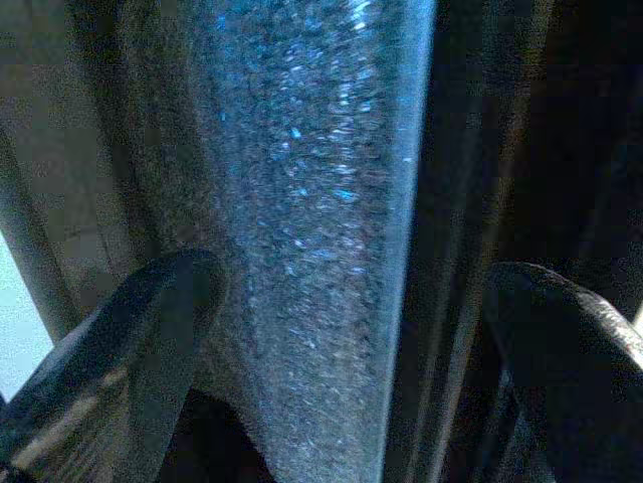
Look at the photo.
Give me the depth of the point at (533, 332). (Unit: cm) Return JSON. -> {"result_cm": 8.1}
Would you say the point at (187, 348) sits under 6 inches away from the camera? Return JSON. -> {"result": true}
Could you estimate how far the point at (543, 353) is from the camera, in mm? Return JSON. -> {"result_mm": 78}
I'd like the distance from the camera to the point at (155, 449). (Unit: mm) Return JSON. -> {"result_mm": 68}
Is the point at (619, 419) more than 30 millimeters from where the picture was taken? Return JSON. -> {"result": true}
